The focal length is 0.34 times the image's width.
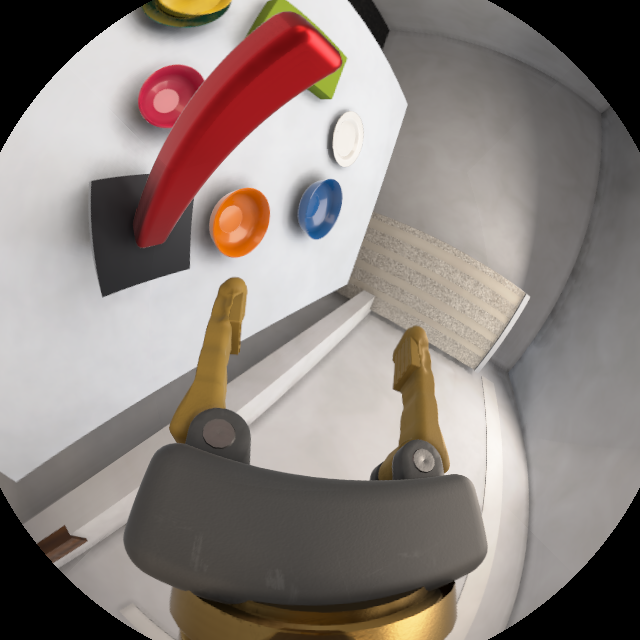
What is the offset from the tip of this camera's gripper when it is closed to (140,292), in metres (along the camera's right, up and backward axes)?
(-0.309, 0.047, -0.144)

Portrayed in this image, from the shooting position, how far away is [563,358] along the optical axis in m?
0.834

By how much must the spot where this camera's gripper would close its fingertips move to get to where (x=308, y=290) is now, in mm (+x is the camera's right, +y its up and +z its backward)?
(-49, 115, -705)

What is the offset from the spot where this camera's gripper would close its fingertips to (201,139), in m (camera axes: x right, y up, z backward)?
(-0.047, 0.065, 0.085)

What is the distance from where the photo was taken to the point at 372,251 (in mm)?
1494

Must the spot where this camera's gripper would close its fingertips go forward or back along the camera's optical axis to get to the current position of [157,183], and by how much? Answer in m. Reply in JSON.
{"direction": "back", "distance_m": 0.069}

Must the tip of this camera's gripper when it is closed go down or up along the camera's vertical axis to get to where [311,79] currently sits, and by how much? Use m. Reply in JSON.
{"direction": "up", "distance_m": 0.076}

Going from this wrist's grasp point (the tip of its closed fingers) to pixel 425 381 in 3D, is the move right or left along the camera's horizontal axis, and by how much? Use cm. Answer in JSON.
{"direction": "right", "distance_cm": 4.8}

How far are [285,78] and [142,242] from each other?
12.8 cm

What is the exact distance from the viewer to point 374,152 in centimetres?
67.7

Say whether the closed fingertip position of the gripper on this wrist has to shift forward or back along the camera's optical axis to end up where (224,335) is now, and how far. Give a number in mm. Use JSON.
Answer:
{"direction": "back", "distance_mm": 50}

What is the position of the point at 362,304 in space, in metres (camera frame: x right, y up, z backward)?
(0.282, 0.103, -1.425)

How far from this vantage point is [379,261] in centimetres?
149.5

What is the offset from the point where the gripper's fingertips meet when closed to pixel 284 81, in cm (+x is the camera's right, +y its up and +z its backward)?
(-1.5, 7.3, 9.9)

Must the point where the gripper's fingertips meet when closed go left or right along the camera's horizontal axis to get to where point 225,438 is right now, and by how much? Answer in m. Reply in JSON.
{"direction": "left", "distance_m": 0.029}

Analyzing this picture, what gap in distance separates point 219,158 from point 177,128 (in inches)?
0.97

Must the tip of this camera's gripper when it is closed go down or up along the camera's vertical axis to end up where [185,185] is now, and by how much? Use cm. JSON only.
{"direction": "up", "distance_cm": 6.3}

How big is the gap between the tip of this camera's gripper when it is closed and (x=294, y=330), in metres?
1.159

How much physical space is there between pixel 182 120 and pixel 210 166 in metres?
0.027

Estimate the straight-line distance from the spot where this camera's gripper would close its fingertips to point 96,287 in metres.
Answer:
0.349
